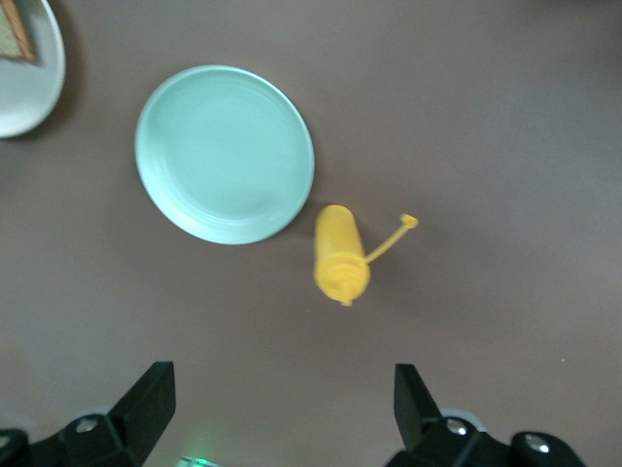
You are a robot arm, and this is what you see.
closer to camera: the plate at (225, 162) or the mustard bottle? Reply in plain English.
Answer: the mustard bottle
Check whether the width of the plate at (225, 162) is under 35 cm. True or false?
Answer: True.
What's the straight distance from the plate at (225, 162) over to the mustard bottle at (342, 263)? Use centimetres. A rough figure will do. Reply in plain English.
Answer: About 20 cm apart.
